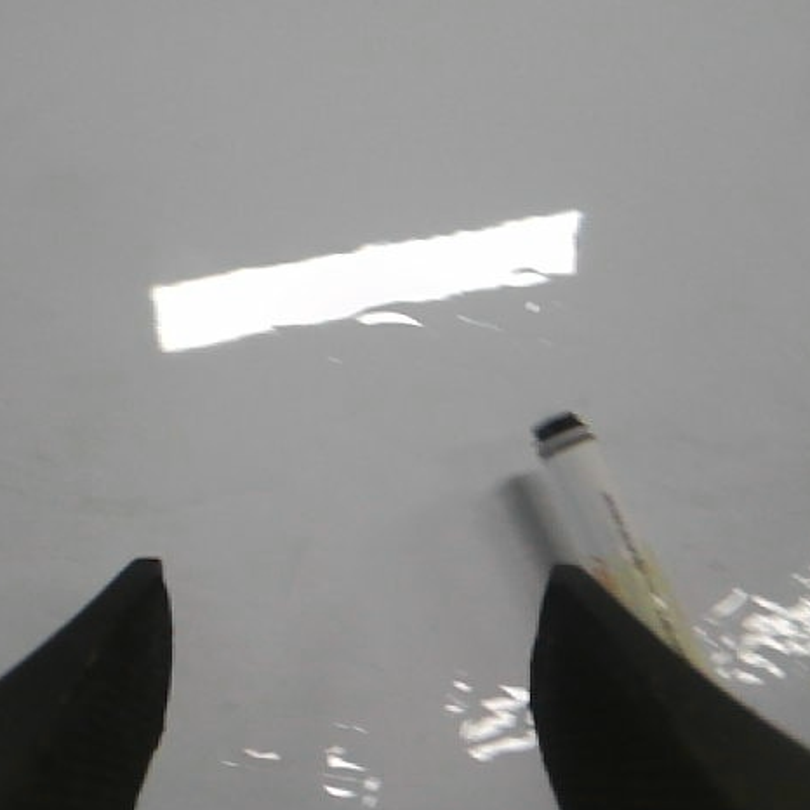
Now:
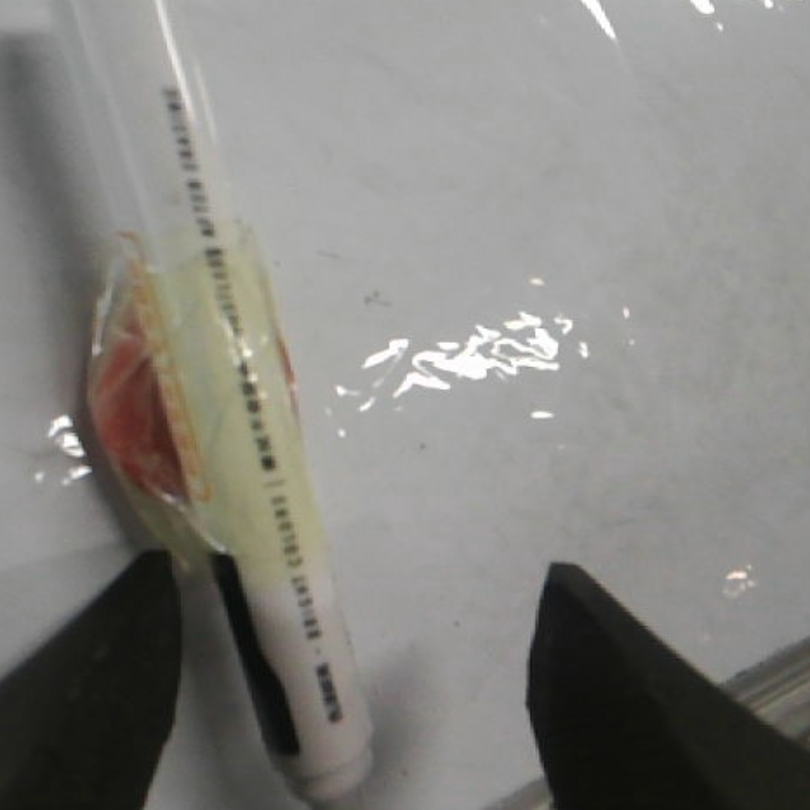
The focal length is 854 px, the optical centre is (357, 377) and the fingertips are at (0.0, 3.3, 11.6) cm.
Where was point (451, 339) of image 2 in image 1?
[770, 584]
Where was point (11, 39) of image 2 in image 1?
[519, 478]
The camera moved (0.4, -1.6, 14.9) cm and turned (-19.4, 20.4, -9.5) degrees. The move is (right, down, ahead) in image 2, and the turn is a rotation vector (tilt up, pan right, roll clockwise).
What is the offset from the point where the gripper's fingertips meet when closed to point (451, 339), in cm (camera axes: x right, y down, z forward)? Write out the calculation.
Match in image 1: (770, 584)
Lens distortion: small, but the point shifts too little to triangulate reliably
Depth ~ 16.7 cm
Right of the camera = (x - centre x) * depth / focal length = (451 - 357) * 16.7 / 854 = 1.8 cm
Down from the camera = (y - centre y) * depth / focal length = (339 - 377) * 16.7 / 854 = -0.7 cm
From the fingertips = (right, down, depth) - fingertips = (1.8, -0.7, 16.7) - (0.0, 3.3, 11.6) = (1.8, -4.0, 5.1) cm
Would the fingertips close on that exact spot? no
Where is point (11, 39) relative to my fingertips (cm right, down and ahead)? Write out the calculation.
Match in image 1: (519, 478)
Lens distortion: small
With the camera's turn undone = (519, 478) rotated by (19.4, -20.4, 9.5) degrees = (216, 183)
Disparity in x = 216 - 11 = 205 px
Pixels from centre = 216 - 357 = -141 px
Depth = (focal length * move right - pixels from centre * move ahead) / disparity = (854 * 0.4 - (-141) * 14.9) / 205 = (341.6 - (-2100.9)) / 205 = 2442.5 / 205 = 11.9 cm
Right of the camera = (x - centre x) * depth / focal length = (11 - 357) * 11.9 / 854 = -4.8 cm
Down from the camera = (y - centre y) * depth / focal length = (39 - 377) * 11.9 / 854 = -4.7 cm
From the fingertips = (right, down, depth) - fingertips = (-4.8, -4.7, 11.9) - (0.0, 3.3, 11.6) = (-4.8, -8.0, 0.3) cm
Would the fingertips close on that exact spot? no
